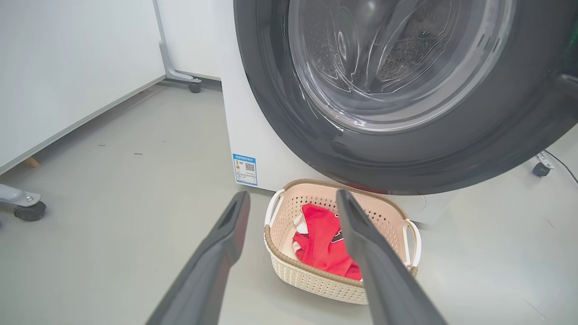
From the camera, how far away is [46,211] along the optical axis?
1.429 ft

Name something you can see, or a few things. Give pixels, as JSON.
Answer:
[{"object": "white washing machine", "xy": [252, 136]}, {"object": "bulging glass", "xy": [397, 59]}, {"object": "basket", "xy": [311, 279]}]

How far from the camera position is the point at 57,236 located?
1.341ft
